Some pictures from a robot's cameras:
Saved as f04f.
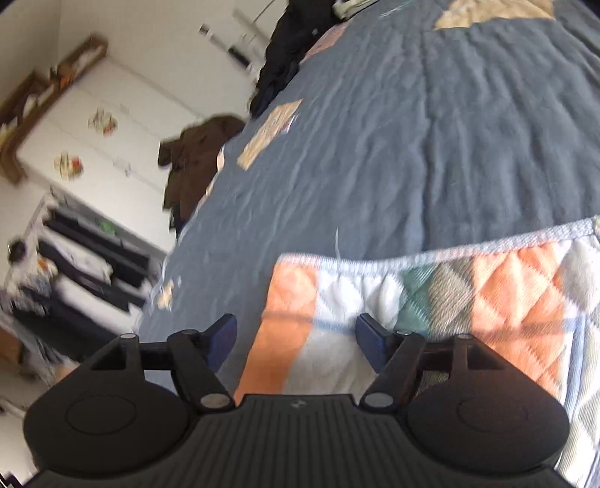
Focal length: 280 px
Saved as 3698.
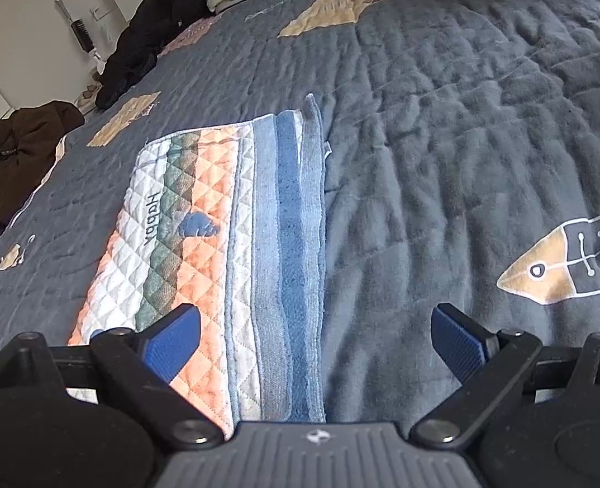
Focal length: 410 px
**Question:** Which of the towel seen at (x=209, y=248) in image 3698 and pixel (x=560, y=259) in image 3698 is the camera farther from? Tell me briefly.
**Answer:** I'd go with the towel seen at (x=209, y=248) in image 3698.

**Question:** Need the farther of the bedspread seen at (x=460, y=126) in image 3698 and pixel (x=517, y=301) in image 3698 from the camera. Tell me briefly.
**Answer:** The bedspread seen at (x=460, y=126) in image 3698 is more distant.

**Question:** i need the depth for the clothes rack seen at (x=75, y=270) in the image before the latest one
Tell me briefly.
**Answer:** Maybe 59.2 inches.

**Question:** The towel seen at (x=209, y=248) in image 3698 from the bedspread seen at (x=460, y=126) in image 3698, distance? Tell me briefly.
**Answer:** 8.9 inches or so.

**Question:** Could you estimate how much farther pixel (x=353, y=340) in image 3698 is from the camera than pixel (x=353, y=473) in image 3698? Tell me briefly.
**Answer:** Around 7.3 inches deeper.

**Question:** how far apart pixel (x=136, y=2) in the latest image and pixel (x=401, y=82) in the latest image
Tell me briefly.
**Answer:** About 68.3 inches, straight-line.

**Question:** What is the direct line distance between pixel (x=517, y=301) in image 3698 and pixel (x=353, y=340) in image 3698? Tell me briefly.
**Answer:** I'd say 3.8 inches.

